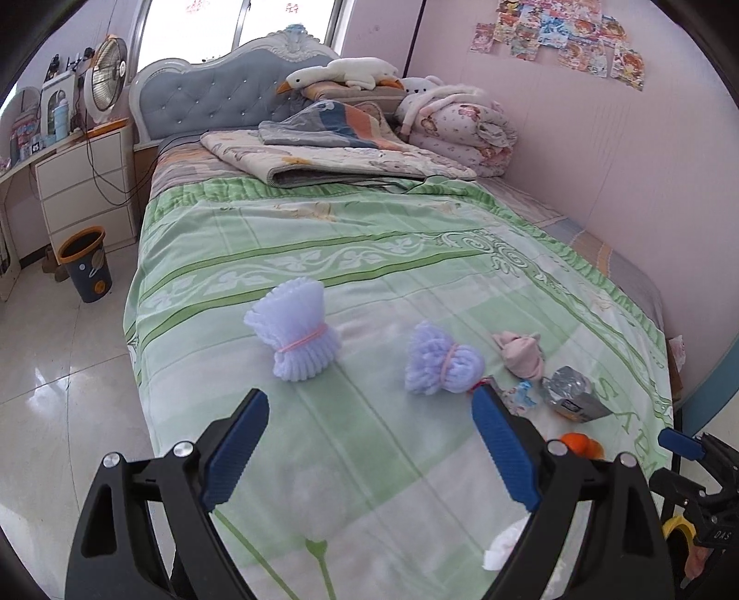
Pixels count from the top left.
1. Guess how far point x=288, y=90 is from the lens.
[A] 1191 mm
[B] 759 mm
A
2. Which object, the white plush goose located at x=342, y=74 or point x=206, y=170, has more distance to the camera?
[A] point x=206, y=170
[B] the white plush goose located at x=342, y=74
B
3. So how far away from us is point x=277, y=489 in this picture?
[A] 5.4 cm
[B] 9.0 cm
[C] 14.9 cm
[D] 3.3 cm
C
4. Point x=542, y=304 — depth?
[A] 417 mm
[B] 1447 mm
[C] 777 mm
A
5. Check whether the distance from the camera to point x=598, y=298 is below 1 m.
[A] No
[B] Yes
B
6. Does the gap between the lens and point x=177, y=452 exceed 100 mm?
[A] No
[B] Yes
A
